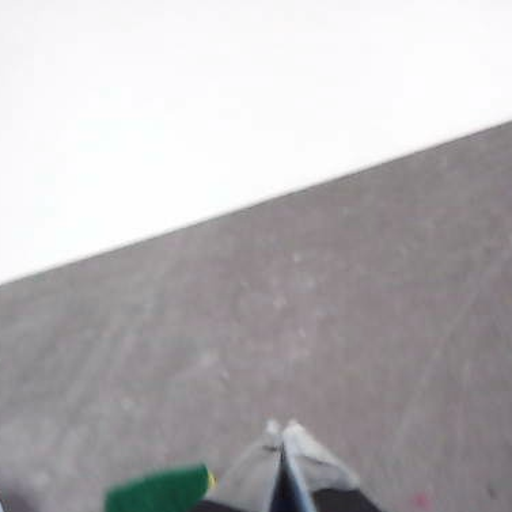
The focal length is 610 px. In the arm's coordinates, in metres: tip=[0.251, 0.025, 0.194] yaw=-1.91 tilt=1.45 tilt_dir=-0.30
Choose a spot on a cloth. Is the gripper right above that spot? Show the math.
Cloth: at (155, 508)
Going straight down, the gripper lands: below the picture
Offset right in the picture ≈ -0.120 m
Offset up in the picture ≈ 0.150 m
Picture right, in the arm's axes = (cos(yaw), sin(yaw)) = (cos(-1.91), sin(-1.91)) = (-0.333, -0.943)
Picture up, in the arm's axes = (-sin(yaw), cos(yaw)) = (0.943, -0.333)
Move = offset right · picture right + offset up · picture up = -0.120 · (-0.333, -0.943) + 0.150 · (0.943, -0.333) = (0.181, 0.063) m
Goal = tip + move = (0.251, 0.025) + (0.181, 0.063) = (0.432, 0.088) m
Distance to move = √(0.181² + 0.063²) = 0.192 m
Lined up (within 0.02 m)? 0.192 ≥ 0.02, so no
